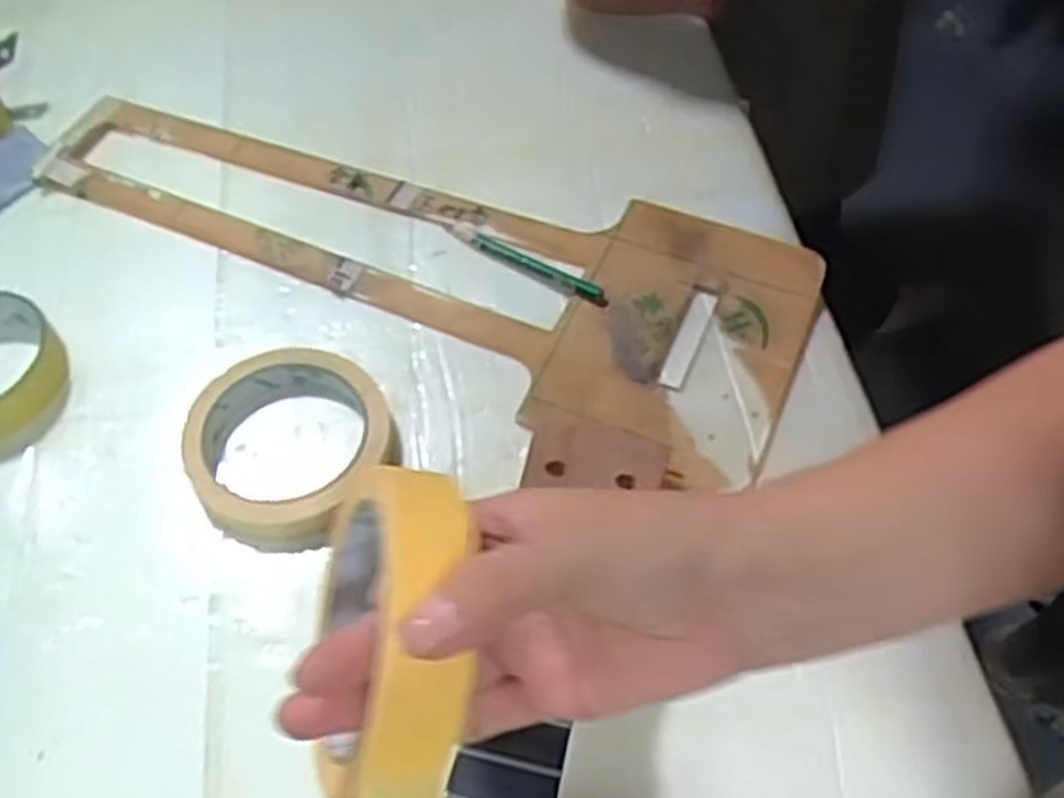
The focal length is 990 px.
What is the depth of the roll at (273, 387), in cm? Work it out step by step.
Edges: (180, 449), (400, 449)
Real size ≈ 10.7 cm
Apparent size = 400 - 180 = 220 px
Distance from the camera = focal length · real size / apparent size = 990 · 10.7 / 220 = 48.1 cm
